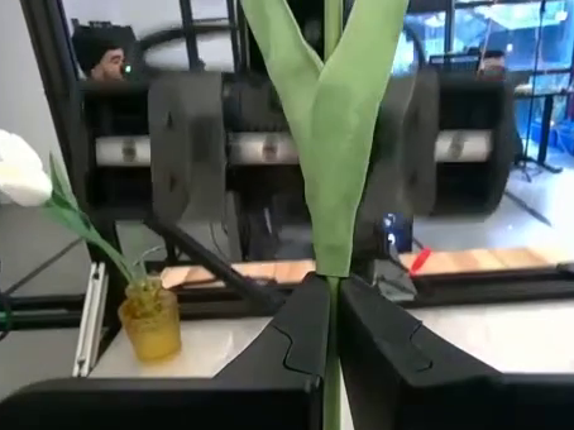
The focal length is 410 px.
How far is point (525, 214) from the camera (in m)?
3.11
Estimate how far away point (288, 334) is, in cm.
7.0
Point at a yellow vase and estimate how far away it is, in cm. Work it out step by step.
Location: (148, 309)
Endpoints: (146, 284), (152, 360)
Span in pixels = sqrt((152 - 146)^2 + (360 - 284)^2) = 76 px
Physical span ≈ 10.0 cm
Distance = focal length * physical span / span in pixels = 410 * 10.0 / 76 = 53.9 cm
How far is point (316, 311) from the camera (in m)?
0.08
